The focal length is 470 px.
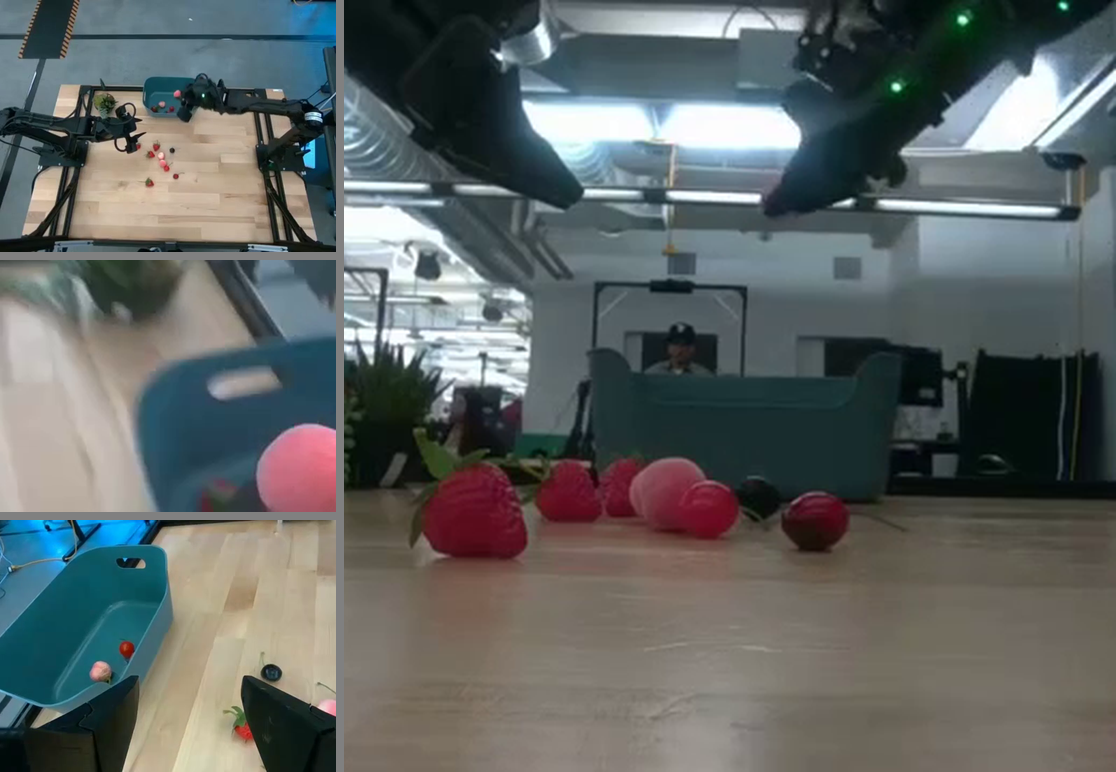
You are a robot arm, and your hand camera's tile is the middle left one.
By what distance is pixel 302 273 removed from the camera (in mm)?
2116

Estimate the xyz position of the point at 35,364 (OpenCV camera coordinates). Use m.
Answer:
(-0.111, -0.017, 0.443)

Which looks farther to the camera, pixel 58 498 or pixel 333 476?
pixel 58 498

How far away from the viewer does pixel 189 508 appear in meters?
0.351

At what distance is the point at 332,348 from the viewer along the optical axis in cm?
32.5

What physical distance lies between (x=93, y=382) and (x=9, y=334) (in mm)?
93

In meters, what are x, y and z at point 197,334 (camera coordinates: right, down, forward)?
(0.031, -0.052, 0.485)

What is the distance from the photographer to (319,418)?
1.191 feet

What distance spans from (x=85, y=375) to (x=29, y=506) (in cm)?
13.0

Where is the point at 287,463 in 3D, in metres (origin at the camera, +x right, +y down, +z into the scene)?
(0.024, 0.016, 0.092)

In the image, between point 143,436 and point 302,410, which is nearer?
point 143,436

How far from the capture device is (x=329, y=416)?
35.7cm

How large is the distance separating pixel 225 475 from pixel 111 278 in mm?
197

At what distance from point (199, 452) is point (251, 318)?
199mm

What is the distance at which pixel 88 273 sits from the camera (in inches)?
17.27

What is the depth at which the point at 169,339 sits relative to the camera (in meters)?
0.477

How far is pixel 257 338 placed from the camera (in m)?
0.483

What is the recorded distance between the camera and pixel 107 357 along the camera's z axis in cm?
45.4

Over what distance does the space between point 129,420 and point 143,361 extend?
0.232 feet

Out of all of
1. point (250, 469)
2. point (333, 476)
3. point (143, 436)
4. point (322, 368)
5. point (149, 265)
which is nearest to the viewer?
point (333, 476)

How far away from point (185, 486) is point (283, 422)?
0.093 metres

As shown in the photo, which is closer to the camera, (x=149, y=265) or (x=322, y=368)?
(x=322, y=368)

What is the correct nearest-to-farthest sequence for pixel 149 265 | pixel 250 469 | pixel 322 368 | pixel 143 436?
pixel 143 436
pixel 322 368
pixel 250 469
pixel 149 265
